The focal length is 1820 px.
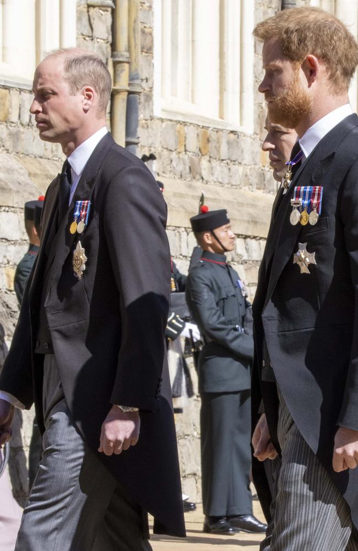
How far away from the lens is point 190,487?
549 inches

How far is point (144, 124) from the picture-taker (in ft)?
47.7

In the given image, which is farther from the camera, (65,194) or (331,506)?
(65,194)

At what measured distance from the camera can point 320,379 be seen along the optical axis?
4311 millimetres

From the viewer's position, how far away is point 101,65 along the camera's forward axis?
18.6 ft

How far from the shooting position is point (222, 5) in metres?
17.2

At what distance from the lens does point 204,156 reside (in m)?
16.0

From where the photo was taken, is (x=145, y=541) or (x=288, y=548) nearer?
(x=288, y=548)

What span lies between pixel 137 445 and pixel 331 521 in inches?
40.8

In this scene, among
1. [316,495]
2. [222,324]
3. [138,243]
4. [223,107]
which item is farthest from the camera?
[223,107]

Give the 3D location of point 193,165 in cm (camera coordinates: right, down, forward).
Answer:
(12, -95, 1566)

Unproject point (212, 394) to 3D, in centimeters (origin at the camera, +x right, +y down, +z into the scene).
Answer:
(20, 72, 1093)

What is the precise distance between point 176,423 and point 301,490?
9388 mm

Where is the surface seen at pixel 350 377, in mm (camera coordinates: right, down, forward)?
(389, 231, 4132)

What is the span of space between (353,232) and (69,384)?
1162 mm

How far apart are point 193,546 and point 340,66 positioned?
5491 millimetres

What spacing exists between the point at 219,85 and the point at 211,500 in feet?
24.3

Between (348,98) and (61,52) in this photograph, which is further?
(61,52)

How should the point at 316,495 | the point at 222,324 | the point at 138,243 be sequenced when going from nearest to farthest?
the point at 316,495, the point at 138,243, the point at 222,324

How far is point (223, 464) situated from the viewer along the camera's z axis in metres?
10.8

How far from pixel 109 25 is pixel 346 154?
9.64m

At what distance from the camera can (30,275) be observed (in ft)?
18.6

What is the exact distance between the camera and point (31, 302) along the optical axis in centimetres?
542
